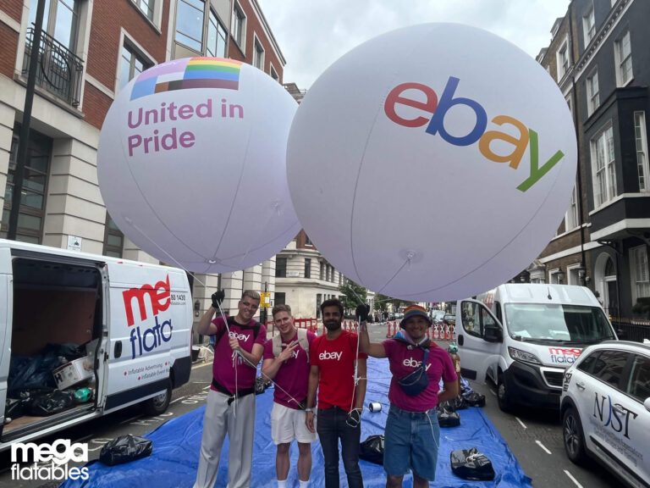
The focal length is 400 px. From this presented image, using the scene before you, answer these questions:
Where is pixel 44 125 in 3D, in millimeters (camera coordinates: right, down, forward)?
(-7109, -2992, 10258)

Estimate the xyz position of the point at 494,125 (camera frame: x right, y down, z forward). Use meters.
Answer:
(0.91, -0.64, 2.18)

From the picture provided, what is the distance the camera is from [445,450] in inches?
198

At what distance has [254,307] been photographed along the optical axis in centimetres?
383

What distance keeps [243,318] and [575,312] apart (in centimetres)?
650

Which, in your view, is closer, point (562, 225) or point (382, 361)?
point (382, 361)

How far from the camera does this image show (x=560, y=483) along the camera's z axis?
432 centimetres

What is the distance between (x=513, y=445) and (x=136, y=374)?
540cm

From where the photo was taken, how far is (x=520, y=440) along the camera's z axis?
18.7ft

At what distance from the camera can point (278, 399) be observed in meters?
3.62

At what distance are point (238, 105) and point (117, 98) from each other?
1.24 m

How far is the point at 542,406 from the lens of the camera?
6.25 m

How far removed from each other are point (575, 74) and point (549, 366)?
17.3 meters

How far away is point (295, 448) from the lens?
497 cm

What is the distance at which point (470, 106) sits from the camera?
7.12 ft

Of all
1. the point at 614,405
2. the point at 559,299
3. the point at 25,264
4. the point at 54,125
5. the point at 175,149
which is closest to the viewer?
the point at 175,149

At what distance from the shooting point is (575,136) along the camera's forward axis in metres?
2.72

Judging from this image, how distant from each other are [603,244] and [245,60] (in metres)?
19.2

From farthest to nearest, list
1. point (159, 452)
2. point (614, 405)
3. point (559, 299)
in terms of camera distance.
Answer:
point (559, 299)
point (159, 452)
point (614, 405)

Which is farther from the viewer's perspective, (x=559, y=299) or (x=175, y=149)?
(x=559, y=299)

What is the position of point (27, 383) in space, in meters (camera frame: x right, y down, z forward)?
(-4.30, 2.01, 5.86)

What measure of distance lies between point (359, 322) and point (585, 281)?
17.4 m

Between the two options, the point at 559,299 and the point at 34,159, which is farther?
the point at 34,159
